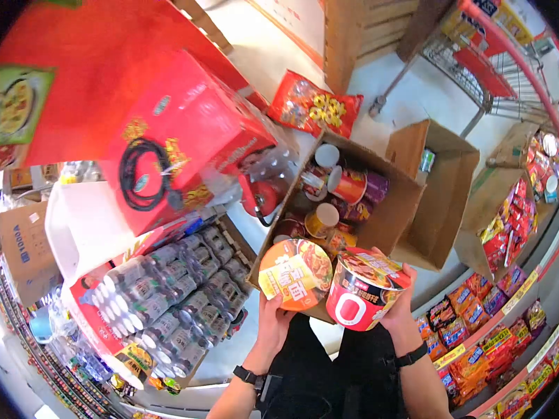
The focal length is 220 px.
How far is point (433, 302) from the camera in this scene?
0.920 metres

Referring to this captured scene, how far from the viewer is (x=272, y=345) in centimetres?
37.3

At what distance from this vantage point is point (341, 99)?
34.14 inches

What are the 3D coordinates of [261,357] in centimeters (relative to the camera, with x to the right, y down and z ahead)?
(-3.5, 29.0, 34.8)

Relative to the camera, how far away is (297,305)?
1.310 feet

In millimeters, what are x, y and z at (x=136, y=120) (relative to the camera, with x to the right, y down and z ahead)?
(-314, -196, 366)

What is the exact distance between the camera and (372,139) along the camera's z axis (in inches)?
50.54

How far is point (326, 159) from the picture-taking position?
0.841 metres

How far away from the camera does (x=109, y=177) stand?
0.398m

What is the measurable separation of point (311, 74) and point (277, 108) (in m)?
0.389

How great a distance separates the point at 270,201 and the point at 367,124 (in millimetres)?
1014

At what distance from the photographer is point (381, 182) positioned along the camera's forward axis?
810 millimetres

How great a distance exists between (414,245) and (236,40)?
1.516 m

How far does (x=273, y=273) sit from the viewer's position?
41.5 cm

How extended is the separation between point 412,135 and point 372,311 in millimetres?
705

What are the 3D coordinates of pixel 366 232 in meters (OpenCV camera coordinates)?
(0.356, 0.092, 0.827)
